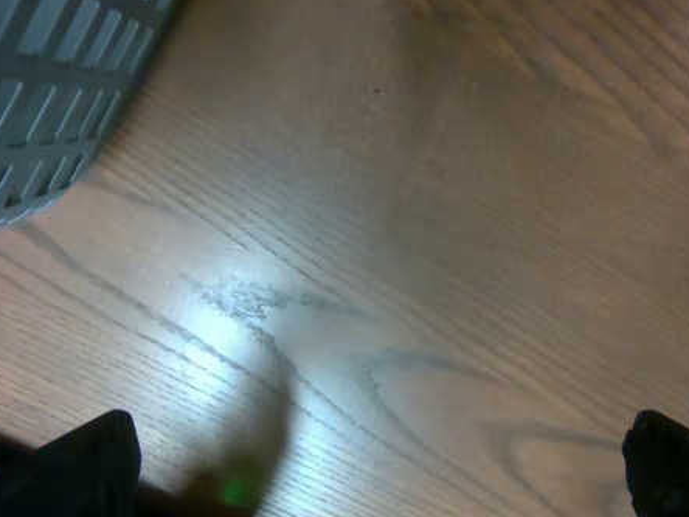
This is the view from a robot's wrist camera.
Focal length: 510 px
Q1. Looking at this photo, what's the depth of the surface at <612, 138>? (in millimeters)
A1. ~307 mm

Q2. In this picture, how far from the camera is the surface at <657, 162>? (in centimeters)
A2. ~30.9 cm

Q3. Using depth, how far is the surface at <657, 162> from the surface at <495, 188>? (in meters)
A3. ~0.105 m

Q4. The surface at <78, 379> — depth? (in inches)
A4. ~14.0 in

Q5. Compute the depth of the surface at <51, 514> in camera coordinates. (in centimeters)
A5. ~7.9 cm

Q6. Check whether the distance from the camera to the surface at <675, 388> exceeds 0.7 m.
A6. no

